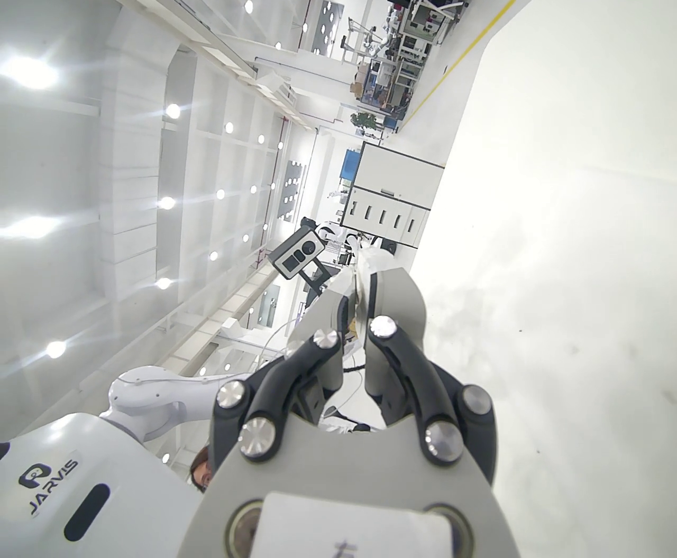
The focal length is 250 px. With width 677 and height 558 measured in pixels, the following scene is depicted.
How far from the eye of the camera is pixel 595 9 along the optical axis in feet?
0.704

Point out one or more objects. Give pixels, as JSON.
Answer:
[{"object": "white tape", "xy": [361, 280]}]

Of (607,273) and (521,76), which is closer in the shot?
(607,273)

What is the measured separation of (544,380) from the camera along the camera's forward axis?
0.194 metres

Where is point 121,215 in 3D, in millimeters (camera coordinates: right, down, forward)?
(-2629, -572, 2841)

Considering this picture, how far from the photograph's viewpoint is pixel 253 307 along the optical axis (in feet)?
19.214

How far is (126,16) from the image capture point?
2.179 meters

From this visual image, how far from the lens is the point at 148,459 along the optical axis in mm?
368

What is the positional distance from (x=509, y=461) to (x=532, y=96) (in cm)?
39.7

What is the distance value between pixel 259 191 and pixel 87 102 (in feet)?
11.962

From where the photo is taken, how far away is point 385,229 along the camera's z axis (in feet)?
6.378

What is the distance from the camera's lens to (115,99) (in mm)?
2377

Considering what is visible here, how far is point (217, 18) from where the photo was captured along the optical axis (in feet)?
10.518

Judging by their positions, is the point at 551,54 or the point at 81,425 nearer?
the point at 551,54

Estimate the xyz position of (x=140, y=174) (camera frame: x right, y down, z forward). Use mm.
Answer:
(-2460, -1081, 2932)

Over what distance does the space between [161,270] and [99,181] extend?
1548 mm

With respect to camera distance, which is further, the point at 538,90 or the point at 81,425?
the point at 81,425

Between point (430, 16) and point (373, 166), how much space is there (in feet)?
9.682
